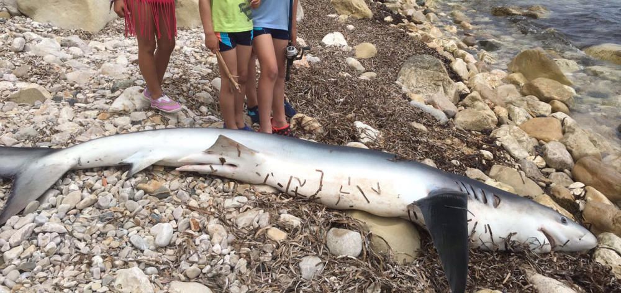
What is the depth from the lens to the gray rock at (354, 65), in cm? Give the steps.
Edges: (345, 58), (365, 70)
Physical size across the line of sight ≈ 32.0 cm
Size in pixels = √((365 − 345)² + (70 − 58)²) = 23 px
Focal length ≈ 410 px
Distance from the camera = focal length × physical size / size in pixels = 410 × 32.0 / 23 = 570.4 cm
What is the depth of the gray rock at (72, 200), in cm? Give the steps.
Edges: (75, 190), (61, 205)
Physical size across the line of sight ≈ 12.3 cm
Size in pixels = √((75 − 61)² + (205 − 190)²) = 21 px
Distance from the camera = focal length × physical size / size in pixels = 410 × 12.3 / 21 = 240.1 cm
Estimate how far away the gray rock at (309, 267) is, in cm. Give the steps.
Edges: (298, 265), (323, 265)
Physical size across the line of sight ≈ 14.3 cm
Size in pixels = 323 − 298 = 25 px
Distance from the camera = focal length × physical size / size in pixels = 410 × 14.3 / 25 = 234.5 cm
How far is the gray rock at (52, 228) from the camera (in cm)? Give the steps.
Edges: (41, 227), (67, 230)
Physical size across the line of sight ≈ 14.5 cm
Size in pixels = √((67 − 41)² + (230 − 227)²) = 26 px
Distance from the camera = focal length × physical size / size in pixels = 410 × 14.5 / 26 = 228.7 cm
